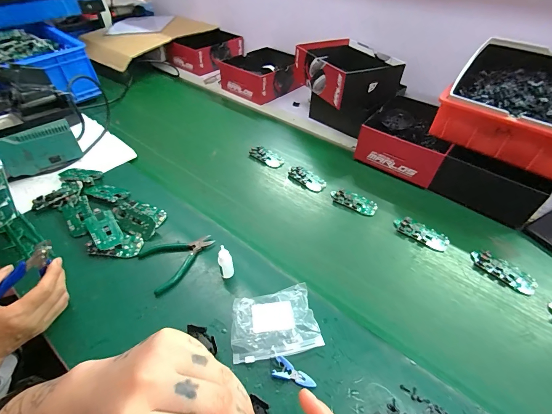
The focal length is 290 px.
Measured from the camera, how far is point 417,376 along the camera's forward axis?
380mm

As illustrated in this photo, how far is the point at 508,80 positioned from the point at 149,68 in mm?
1072

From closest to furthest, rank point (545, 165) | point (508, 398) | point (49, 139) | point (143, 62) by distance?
1. point (508, 398)
2. point (545, 165)
3. point (49, 139)
4. point (143, 62)

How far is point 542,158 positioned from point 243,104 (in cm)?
74.5

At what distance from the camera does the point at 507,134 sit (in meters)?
0.537

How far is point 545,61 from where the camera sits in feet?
1.881

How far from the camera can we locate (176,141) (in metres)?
0.756

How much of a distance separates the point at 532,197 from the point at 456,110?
0.697ft

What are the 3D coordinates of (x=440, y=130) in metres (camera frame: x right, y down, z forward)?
(0.348, -0.162, 0.605)

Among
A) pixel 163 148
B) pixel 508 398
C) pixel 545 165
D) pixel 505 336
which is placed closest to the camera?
pixel 508 398

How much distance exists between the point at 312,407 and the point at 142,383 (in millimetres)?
119

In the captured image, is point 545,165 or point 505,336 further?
point 545,165

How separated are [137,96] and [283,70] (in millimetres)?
494

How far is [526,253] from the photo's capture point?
535 millimetres

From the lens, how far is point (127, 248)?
508 millimetres

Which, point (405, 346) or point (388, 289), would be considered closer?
point (405, 346)

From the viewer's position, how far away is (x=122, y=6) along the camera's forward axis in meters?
1.346

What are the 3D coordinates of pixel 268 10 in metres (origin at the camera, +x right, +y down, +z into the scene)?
(-0.031, -0.784, 1.138)

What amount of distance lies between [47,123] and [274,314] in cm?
63.4

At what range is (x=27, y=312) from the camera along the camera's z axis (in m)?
0.372

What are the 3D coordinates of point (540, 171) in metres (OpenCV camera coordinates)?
(0.488, -0.066, 0.528)

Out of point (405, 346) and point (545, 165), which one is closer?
point (405, 346)

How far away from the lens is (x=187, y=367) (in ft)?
0.602
